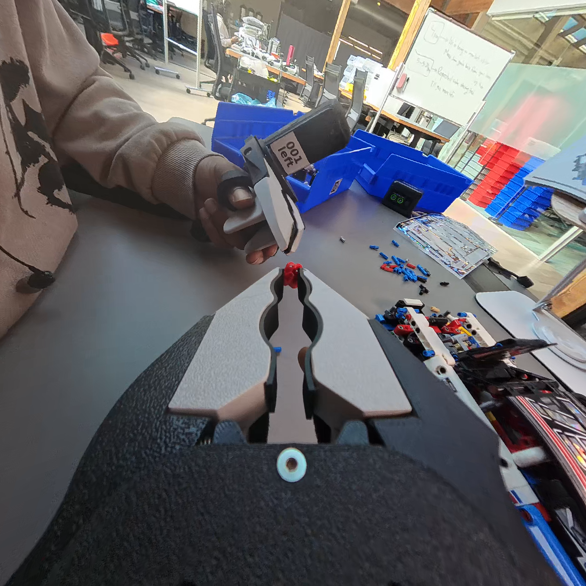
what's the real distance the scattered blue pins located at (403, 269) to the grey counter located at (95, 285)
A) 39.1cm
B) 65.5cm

A

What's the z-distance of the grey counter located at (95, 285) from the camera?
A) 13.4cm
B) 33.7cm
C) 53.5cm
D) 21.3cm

D

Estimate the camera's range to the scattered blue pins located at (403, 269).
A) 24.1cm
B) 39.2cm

B

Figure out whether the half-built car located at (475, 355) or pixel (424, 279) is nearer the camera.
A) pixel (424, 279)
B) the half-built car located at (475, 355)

B

